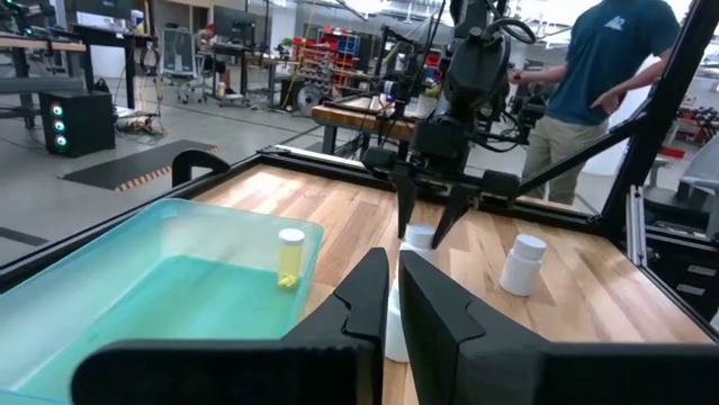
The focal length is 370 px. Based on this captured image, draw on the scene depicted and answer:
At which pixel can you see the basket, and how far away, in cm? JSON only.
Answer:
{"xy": [169, 281], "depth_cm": 38.2}

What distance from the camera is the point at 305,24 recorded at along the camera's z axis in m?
4.96

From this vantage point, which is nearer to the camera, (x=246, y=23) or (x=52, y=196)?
(x=52, y=196)

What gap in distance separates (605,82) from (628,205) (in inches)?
46.75

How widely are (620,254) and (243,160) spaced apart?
0.74m

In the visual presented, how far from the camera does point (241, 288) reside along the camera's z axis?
39.0 cm

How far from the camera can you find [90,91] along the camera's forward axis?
10.332 ft

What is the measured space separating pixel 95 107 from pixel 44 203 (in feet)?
3.94

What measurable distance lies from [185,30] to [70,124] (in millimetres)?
2675

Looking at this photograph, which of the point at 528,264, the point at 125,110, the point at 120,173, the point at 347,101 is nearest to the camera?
the point at 528,264

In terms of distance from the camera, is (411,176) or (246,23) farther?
(246,23)

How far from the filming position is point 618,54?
150.6 centimetres

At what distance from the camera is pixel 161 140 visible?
370.6 cm

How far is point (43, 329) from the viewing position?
0.922 feet

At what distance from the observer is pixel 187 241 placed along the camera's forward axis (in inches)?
16.72

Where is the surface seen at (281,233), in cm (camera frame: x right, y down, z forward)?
(-8.2, 3.3, 38.4)

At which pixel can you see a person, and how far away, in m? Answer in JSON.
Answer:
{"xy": [602, 68], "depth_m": 1.549}

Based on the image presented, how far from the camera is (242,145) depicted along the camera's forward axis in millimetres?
3818

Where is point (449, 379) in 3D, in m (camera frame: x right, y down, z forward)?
(0.017, 0.034, 0.069)
